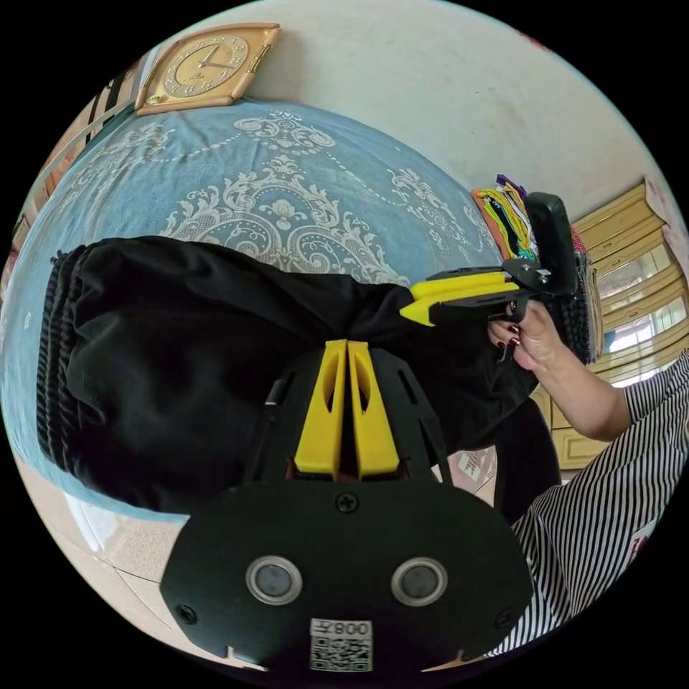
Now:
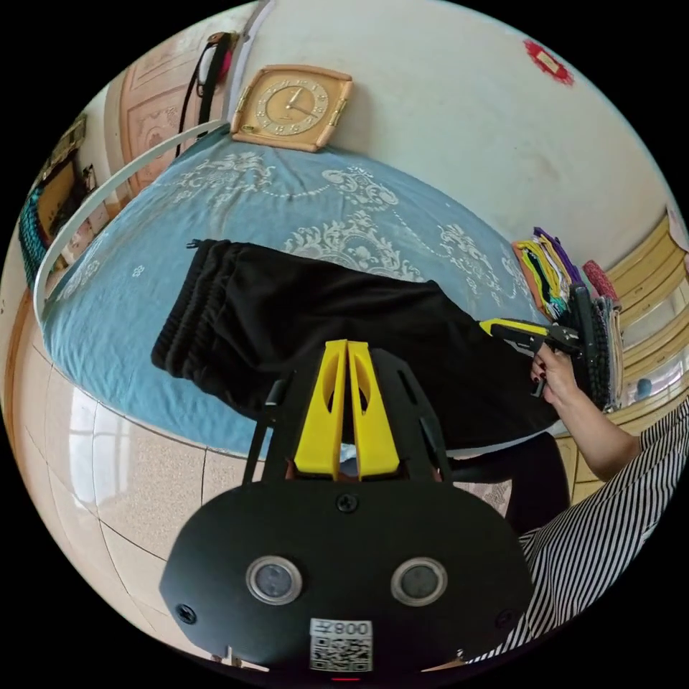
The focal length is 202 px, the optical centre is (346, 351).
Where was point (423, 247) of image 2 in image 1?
[371, 194]
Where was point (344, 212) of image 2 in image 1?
[258, 160]
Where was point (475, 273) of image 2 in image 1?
[438, 224]
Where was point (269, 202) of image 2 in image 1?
[156, 171]
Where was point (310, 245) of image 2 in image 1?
[202, 212]
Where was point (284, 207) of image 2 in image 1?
[174, 172]
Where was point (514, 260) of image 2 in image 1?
[476, 209]
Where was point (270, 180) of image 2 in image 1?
[165, 145]
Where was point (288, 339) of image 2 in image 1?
[164, 387]
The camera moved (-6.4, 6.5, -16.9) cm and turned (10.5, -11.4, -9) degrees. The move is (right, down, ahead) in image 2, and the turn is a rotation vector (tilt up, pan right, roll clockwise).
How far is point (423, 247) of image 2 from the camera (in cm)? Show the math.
In image 1: (371, 194)
Lens distortion: too large to triangulate
Estimated depth ≈ 68.9 cm
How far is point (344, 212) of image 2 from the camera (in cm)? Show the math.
In image 1: (258, 160)
Lens distortion: too large to triangulate
Estimated depth ≈ 62.3 cm
